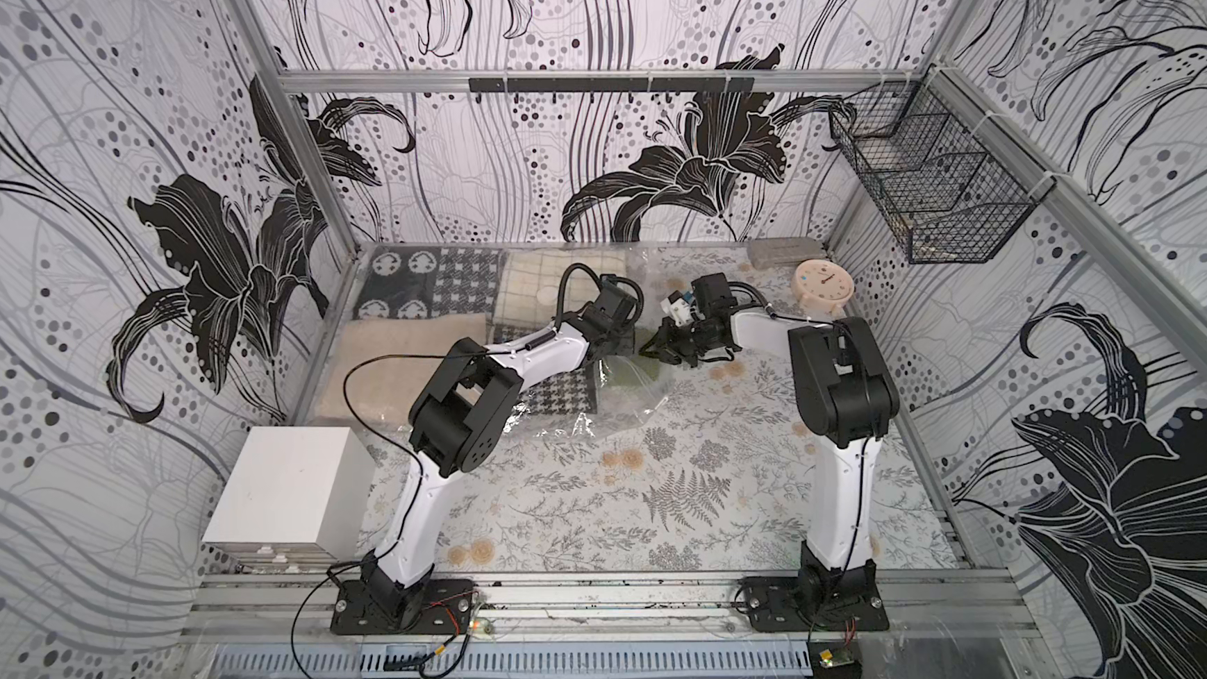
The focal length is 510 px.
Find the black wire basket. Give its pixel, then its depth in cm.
(945, 171), 90.9 cm
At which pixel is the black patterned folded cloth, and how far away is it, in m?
(394, 280), 1.114 m
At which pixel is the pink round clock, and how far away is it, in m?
(821, 280), 1.128 m
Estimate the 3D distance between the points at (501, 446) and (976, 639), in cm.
76.1
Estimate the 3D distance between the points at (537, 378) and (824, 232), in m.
0.933
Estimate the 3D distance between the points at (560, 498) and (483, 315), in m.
0.386
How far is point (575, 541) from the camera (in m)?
0.814
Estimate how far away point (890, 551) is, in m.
0.799
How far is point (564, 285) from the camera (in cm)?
78.0
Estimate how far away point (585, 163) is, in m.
1.102
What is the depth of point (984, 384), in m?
0.829
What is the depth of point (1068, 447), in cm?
68.4
